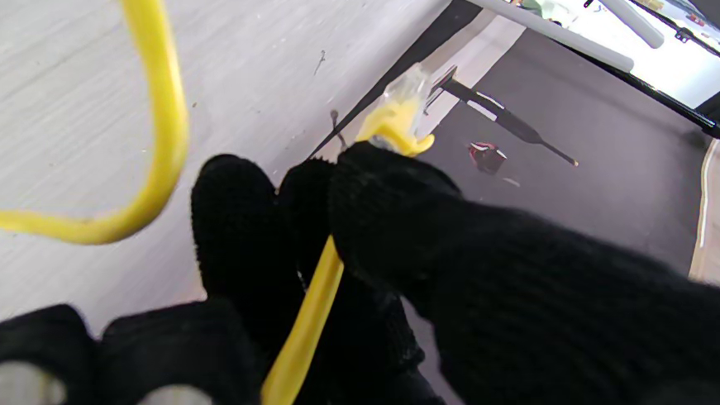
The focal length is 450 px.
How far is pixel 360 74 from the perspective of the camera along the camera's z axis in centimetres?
56.7

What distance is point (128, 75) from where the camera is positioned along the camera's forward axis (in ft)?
0.589

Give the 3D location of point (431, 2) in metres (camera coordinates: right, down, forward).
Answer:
(0.103, -0.296, 0.692)

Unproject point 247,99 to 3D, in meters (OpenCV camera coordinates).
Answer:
(-0.077, -0.069, 0.303)

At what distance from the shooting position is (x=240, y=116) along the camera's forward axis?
0.313 m

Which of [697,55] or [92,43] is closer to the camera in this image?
[92,43]

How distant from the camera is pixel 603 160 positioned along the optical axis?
2.651 ft

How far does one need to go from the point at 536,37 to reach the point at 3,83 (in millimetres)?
1021

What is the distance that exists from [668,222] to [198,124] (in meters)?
0.786

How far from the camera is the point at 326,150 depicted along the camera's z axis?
0.636 metres

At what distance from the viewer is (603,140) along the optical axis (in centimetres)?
84.1

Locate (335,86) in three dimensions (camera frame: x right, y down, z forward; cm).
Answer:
(-2.8, -12.5, 49.3)

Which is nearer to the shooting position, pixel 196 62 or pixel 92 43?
pixel 92 43

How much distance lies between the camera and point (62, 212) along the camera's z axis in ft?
0.636

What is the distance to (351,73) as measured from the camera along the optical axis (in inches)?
20.59

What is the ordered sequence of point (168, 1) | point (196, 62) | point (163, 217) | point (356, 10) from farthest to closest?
1. point (356, 10)
2. point (163, 217)
3. point (196, 62)
4. point (168, 1)

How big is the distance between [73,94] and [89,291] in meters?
0.158

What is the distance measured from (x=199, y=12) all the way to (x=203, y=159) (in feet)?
0.393

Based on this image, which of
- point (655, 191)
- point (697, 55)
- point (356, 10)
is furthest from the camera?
point (697, 55)

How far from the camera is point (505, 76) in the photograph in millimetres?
867

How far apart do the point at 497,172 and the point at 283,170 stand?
0.355 meters

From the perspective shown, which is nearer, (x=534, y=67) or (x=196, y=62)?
(x=196, y=62)

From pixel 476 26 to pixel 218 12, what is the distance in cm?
83.5
